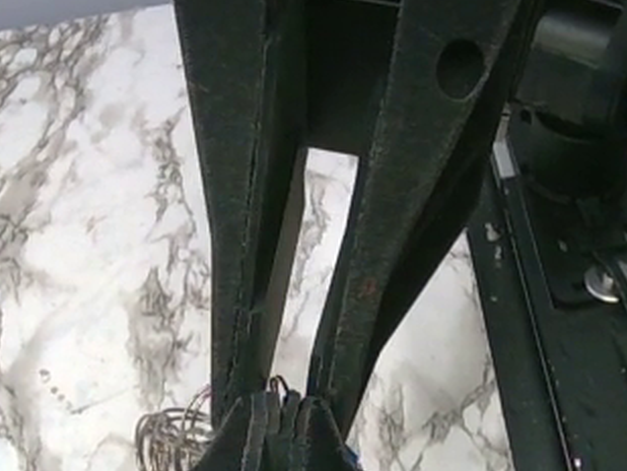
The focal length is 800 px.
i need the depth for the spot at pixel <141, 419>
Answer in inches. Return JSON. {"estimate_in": 18}
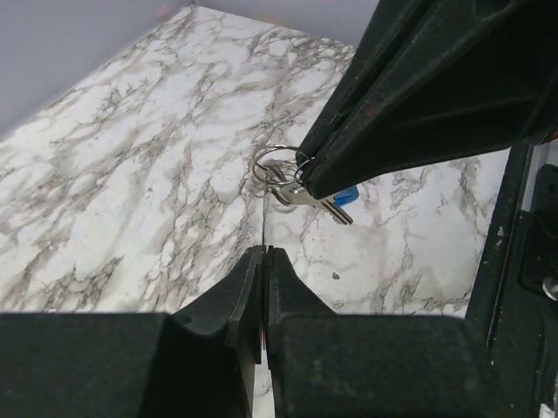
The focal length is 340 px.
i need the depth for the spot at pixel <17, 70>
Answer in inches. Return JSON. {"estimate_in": 21}
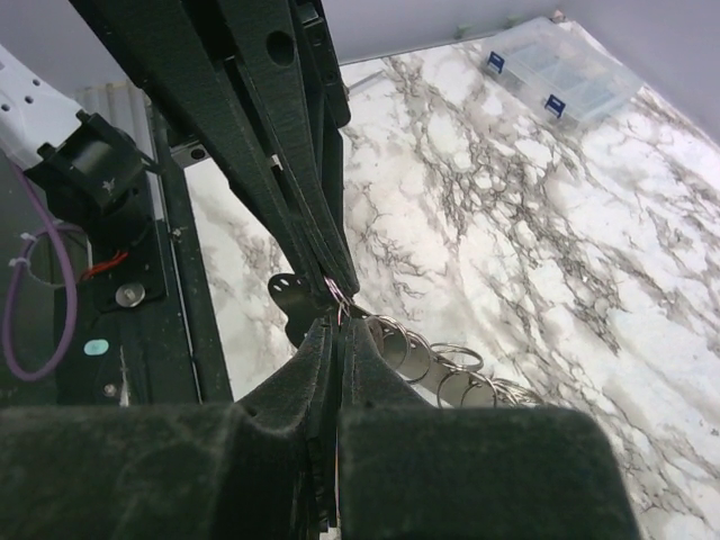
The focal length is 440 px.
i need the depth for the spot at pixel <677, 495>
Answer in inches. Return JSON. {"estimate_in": 15}
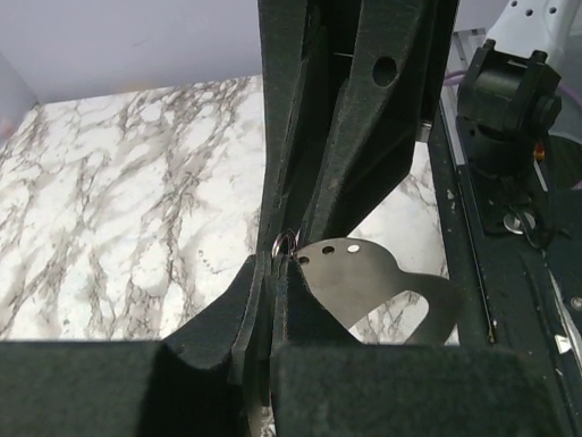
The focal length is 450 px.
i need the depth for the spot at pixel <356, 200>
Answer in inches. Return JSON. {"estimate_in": 7}
